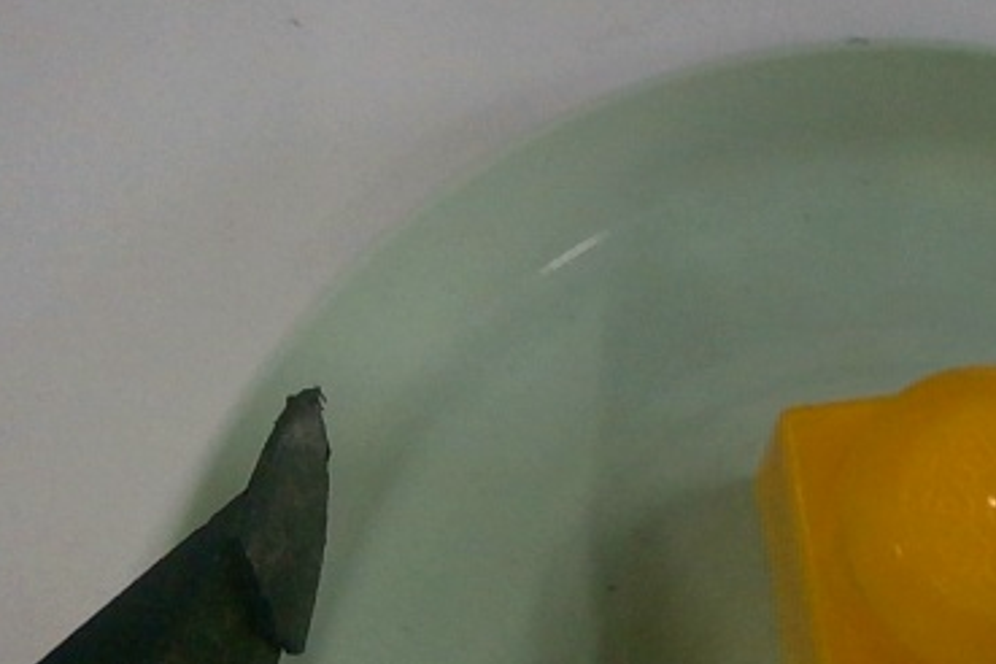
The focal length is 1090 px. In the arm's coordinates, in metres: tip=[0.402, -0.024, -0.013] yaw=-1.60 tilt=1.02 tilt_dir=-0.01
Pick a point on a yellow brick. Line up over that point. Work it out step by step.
Yellow brick: pixel (991, 630)
Where the gripper would land: (756, 518)
Offset right in the picture: about 0.017 m
Offset up in the picture: about -0.012 m
Picture right, in the arm's axes = (cos(yaw), sin(yaw)) = (cos(-1.60), sin(-1.60)) = (-0.029, -1.000)
Picture up, in the arm's axes = (-sin(yaw), cos(yaw)) = (1.000, -0.029)
Move = offset right * picture right + offset up * picture up = 0.017 * (-0.029, -1.000) + (-0.012) * (1.000, -0.029) = (-0.012, -0.017) m
New position = tip + move = (0.402, -0.024) + (-0.012, -0.017) = (0.390, -0.041) m
Length of the move = sqrt((-0.012)^2 + (-0.017)^2) = 0.021 m
Already lined up (within 0.02 m)? 0.021 >= 0.02, so no
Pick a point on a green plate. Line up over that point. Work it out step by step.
Green plate: pixel (589, 336)
Where the gripper would land: (756, 518)
Offset right in the picture: about -0.020 m
Offset up in the picture: about 0.036 m
Picture right, in the arm's axes = (cos(yaw), sin(yaw)) = (cos(-1.60), sin(-1.60)) = (-0.029, -1.000)
Picture up, in the arm's axes = (-sin(yaw), cos(yaw)) = (1.000, -0.029)
Move = offset right * picture right + offset up * picture up = -0.020 * (-0.029, -1.000) + 0.036 * (1.000, -0.029) = (0.037, 0.019) m
New position = tip + move = (0.402, -0.024) + (0.037, 0.019) = (0.439, -0.005) m
Length of the move = sqrt(0.037^2 + 0.019^2) = 0.042 m
Already lined up (within 0.02 m)? 0.042 >= 0.02, so no
